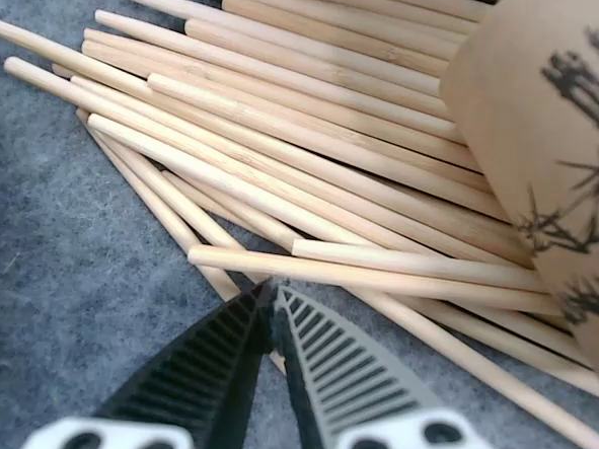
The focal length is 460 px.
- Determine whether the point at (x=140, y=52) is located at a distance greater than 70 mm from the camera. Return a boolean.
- true
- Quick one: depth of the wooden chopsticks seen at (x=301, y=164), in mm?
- approximately 128 mm
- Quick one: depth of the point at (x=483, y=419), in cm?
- approximately 12.9 cm
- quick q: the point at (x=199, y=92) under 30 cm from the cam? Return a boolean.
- true
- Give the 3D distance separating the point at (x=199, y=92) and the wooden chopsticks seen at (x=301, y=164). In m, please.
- approximately 0.035 m
